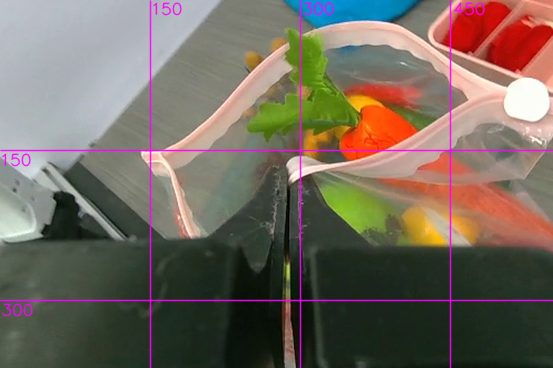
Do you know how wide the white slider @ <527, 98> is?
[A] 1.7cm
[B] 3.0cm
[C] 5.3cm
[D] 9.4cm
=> A
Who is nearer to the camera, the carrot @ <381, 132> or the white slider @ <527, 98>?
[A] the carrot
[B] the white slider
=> B
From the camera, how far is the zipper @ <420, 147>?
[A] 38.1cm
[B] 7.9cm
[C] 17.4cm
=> C
